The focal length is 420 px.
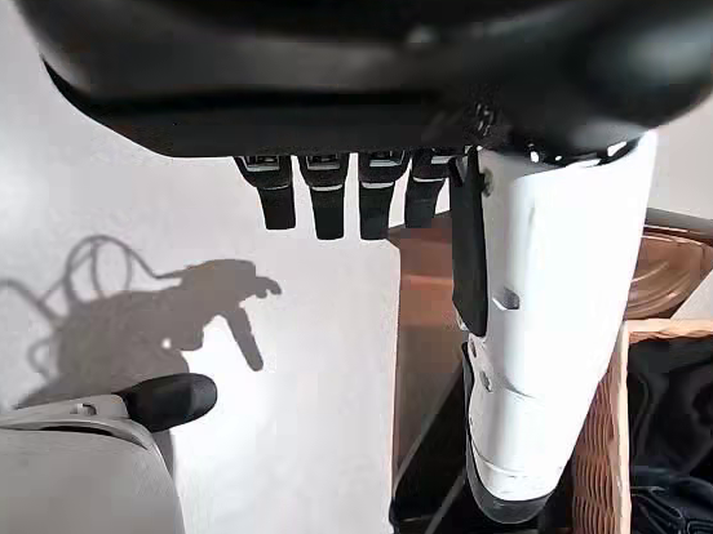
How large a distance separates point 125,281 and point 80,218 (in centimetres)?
11.0

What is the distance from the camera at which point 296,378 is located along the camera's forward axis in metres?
0.569

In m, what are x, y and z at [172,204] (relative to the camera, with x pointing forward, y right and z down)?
(0.582, -0.260, -0.088)

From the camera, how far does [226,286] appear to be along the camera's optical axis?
0.581 meters

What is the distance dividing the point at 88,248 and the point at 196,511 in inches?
15.45

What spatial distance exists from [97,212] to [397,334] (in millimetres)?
454

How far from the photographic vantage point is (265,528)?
0.559 meters

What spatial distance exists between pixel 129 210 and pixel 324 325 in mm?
319

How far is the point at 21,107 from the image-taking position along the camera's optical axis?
571mm

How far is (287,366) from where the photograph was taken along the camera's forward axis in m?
0.570

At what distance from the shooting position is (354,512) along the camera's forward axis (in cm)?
55.3

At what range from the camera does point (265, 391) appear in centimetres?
56.9

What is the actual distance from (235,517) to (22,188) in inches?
21.39

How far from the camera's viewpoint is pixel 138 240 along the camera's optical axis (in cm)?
58.1

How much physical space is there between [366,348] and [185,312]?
25.8 cm

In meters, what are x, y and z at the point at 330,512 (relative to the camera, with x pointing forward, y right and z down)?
(0.555, -0.036, 0.327)

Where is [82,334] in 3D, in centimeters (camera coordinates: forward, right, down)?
(58.0, -38.7, 9.6)

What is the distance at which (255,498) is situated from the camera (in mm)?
561
